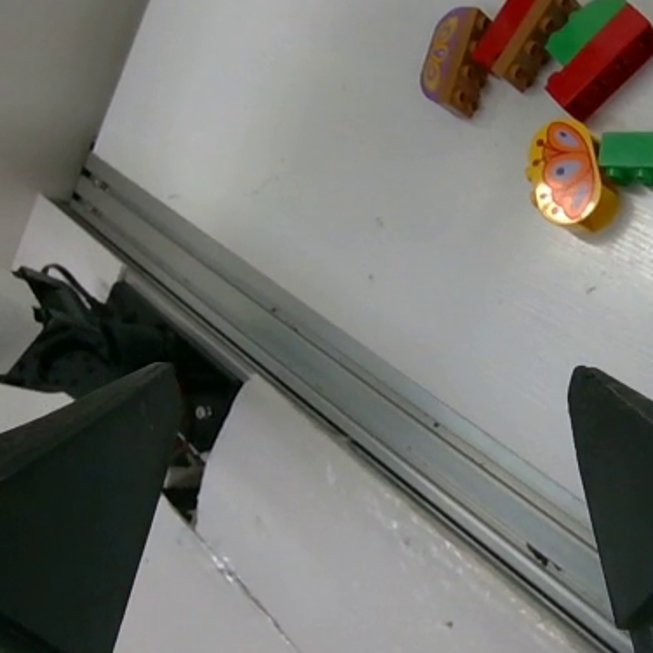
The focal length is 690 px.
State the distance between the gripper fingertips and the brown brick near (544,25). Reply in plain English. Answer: That's about 32.8 cm.
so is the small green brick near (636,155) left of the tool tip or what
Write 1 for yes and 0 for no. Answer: 0
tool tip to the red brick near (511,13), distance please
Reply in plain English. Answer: 33.7 cm from the fingertips.
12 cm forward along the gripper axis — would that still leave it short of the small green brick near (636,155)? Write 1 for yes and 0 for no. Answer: 1
